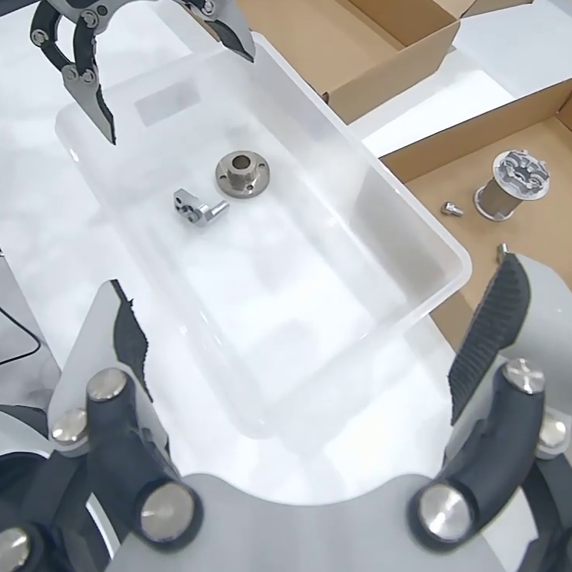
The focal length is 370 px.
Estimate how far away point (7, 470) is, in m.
0.52
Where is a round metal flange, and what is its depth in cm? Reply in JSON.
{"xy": [241, 172], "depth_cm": 36.7}
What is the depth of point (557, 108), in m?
0.46
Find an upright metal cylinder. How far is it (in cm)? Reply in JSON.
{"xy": [511, 186], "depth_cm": 35.0}
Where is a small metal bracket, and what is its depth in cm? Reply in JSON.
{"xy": [199, 207], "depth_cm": 34.7}
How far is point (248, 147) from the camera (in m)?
0.40
